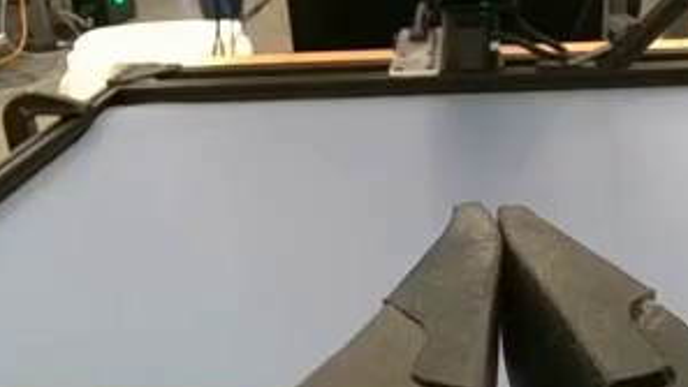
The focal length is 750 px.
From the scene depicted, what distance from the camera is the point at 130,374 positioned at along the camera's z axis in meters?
0.405

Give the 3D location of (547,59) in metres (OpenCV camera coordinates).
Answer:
(0.218, -0.143, 0.774)

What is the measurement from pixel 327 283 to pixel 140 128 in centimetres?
36.4

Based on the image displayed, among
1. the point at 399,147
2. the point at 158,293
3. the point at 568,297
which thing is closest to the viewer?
the point at 568,297

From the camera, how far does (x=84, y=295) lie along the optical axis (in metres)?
0.480

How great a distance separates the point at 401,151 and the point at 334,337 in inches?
9.84

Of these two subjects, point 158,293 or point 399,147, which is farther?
point 399,147

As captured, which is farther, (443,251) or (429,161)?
(429,161)

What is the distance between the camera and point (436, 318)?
0.072 meters

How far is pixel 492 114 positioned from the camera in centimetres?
68.7

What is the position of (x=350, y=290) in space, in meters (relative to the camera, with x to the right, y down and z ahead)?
(0.006, 0.056, 0.450)

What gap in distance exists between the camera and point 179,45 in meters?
2.031

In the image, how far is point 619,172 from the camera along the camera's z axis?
0.547 m

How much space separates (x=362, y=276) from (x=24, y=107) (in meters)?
0.443

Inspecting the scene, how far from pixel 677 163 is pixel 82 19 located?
15.023 ft

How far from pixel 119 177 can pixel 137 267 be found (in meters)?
0.163

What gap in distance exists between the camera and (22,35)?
439.7 cm

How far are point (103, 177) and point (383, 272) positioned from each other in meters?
0.298

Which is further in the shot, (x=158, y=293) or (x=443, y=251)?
(x=158, y=293)

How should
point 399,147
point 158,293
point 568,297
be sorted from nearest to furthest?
point 568,297
point 158,293
point 399,147

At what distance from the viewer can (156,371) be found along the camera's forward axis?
0.404 metres

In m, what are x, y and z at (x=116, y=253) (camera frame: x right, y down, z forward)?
(-0.149, 0.039, 0.524)

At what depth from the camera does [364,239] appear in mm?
504
